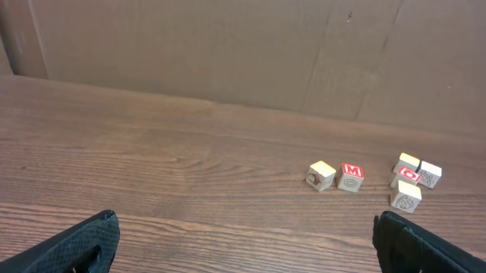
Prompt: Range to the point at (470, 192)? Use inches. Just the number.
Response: 16.8

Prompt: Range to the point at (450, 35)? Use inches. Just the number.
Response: 21.2

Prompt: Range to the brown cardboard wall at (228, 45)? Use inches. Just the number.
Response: 22.2

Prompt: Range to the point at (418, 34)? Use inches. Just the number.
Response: 21.2

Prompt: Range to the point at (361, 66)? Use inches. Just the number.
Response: 22.6

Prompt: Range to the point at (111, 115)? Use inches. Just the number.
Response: 19.0

